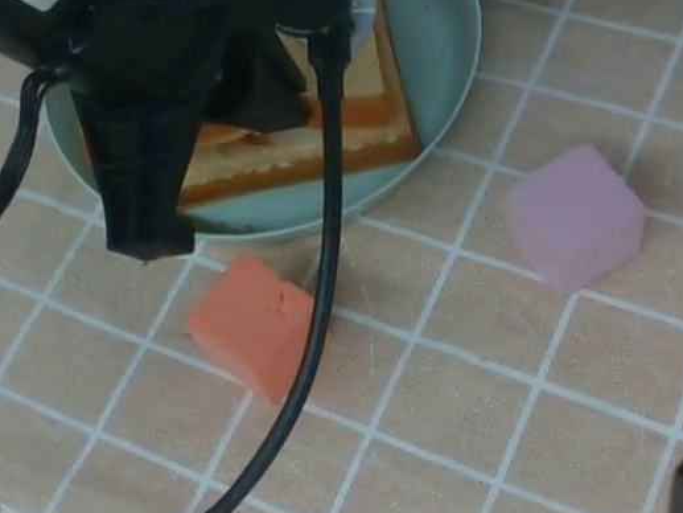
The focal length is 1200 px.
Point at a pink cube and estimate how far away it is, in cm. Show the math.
Location: (572, 206)
Opposite edges: (523, 254), (626, 185)
Apparent size = sqrt((626 - 523)**2 + (254 - 185)**2) = 124 px
True size ~ 4.4 cm
Depth = focal length * true size / apparent size = 1200 * 4.4 / 124 = 42.6 cm
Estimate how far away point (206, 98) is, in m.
0.360
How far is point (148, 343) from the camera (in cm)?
46.5
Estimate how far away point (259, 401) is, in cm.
44.4
